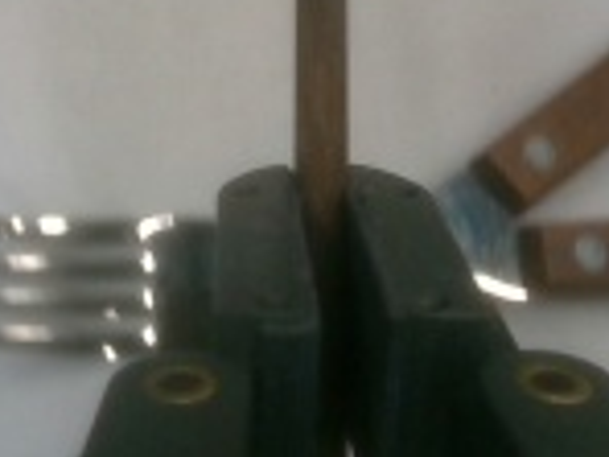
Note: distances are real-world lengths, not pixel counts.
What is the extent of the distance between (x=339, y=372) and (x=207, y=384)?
26mm

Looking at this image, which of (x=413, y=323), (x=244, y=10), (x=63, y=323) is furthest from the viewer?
(x=244, y=10)

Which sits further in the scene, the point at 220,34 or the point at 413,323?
the point at 220,34

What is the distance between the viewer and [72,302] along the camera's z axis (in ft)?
0.503

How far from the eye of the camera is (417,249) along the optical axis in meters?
0.088

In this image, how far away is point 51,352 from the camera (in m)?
0.151

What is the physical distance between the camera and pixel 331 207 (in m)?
0.099

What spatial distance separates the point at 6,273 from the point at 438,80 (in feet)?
0.293

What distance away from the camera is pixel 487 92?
0.580 ft

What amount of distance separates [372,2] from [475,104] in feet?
0.095

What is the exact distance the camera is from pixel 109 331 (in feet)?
0.502

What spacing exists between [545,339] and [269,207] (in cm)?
8.6

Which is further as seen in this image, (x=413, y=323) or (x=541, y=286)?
(x=541, y=286)

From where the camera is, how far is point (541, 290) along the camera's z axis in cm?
16.1

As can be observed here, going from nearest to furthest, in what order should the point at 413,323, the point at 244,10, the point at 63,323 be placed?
1. the point at 413,323
2. the point at 63,323
3. the point at 244,10

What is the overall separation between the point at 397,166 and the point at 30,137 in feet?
0.224

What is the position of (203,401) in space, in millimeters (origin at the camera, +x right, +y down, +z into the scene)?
(-8, 13, 68)

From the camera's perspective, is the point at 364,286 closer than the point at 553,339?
Yes

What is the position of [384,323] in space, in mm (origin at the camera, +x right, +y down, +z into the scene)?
(7, 8, 79)

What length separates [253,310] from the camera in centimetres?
7.7

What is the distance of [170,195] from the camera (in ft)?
0.530

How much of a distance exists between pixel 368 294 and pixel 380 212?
13 mm

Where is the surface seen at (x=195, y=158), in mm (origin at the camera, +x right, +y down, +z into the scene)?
(-20, -13, 164)
